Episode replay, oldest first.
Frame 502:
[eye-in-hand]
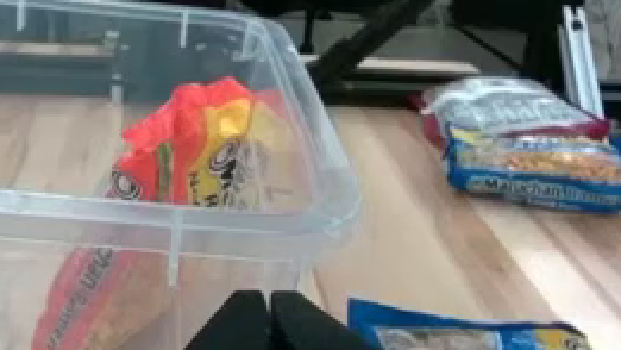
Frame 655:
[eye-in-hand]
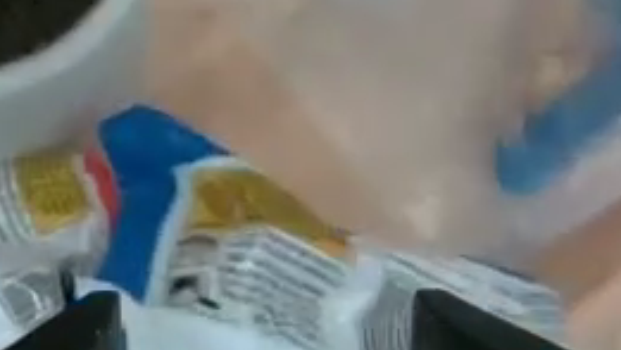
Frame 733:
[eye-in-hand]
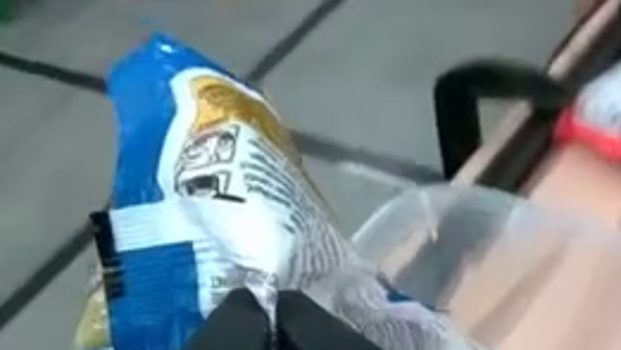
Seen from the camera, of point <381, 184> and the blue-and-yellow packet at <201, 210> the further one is point <381, 184>.
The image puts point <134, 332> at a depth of 4.0 inches.
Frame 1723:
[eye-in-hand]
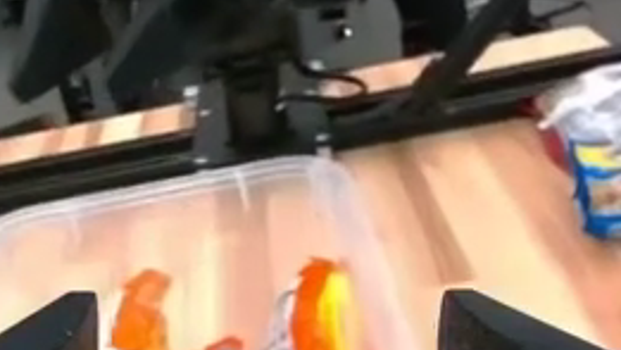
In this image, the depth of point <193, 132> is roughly 31.4 inches.
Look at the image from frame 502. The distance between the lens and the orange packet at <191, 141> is 14.0 inches.
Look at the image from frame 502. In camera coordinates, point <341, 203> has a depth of 8.5 inches.
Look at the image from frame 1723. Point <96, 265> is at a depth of 15.2 inches.
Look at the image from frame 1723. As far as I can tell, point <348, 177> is 14.7 inches from the camera.
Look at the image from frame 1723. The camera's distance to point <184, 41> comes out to 11.7 inches.
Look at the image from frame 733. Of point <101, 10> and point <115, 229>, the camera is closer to point <115, 229>.
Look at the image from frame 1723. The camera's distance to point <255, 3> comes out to 12.6 inches.
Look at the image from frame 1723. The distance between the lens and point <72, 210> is 15.0 inches.
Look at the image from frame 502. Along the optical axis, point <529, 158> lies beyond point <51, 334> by 16.0 inches.
